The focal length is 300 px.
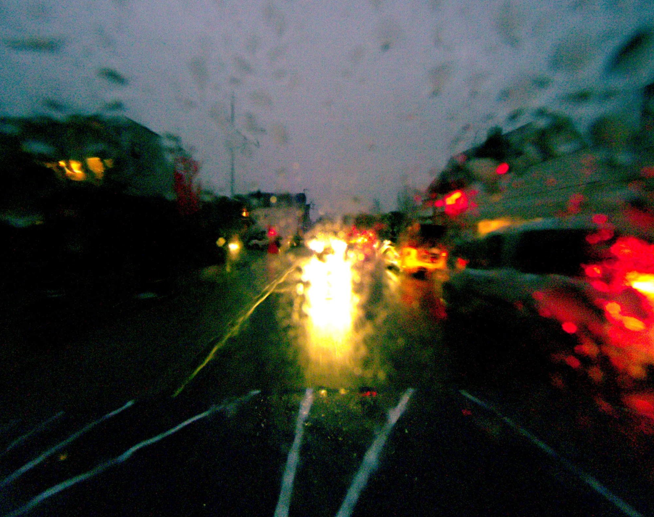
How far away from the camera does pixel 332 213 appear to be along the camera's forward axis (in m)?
54.7

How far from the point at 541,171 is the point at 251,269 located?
14.3 m

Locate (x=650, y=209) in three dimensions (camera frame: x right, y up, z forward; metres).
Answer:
(9.88, 1.53, 9.74)

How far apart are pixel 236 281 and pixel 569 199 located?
12.6 metres

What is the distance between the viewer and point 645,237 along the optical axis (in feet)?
8.88

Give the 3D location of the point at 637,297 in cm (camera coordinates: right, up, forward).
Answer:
(255, -31, 267)

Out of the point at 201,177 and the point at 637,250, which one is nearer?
the point at 637,250

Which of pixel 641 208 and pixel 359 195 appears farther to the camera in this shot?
pixel 359 195

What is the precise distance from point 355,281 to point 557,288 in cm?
773

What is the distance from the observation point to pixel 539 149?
2694cm

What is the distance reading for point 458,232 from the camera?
75.7ft

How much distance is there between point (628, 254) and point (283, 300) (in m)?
6.81

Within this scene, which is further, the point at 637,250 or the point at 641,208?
the point at 641,208

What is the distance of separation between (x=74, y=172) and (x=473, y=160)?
105ft

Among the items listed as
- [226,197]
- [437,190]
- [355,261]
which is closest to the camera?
[355,261]

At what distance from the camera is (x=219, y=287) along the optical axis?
9657mm

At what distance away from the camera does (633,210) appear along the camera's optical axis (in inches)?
402

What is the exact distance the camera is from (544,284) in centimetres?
383

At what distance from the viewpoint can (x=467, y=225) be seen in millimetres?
21702

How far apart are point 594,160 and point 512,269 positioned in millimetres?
10906

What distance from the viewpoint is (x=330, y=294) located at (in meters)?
8.74

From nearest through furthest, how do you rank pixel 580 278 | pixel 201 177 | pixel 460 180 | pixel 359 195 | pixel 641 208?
1. pixel 580 278
2. pixel 641 208
3. pixel 201 177
4. pixel 460 180
5. pixel 359 195

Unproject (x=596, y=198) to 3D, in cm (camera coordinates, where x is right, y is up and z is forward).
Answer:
(954, 217, 1119)
